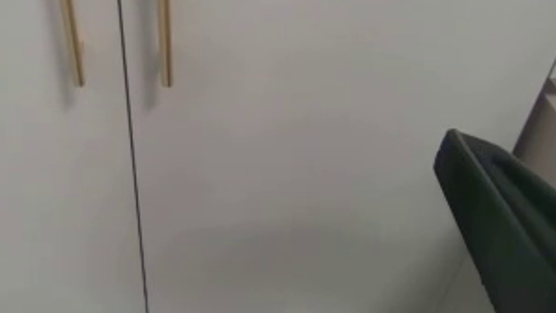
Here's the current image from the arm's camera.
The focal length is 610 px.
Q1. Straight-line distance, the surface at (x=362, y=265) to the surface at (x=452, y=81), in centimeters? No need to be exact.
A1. 29 centimeters

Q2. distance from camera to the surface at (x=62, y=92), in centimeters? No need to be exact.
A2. 57 centimeters

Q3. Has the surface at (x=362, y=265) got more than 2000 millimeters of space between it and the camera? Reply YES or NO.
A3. NO

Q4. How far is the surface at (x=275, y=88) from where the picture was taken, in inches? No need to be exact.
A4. 24 inches

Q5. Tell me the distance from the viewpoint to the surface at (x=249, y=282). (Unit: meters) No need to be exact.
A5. 0.81 meters

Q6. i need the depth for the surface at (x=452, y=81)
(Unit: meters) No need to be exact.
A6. 0.63 meters

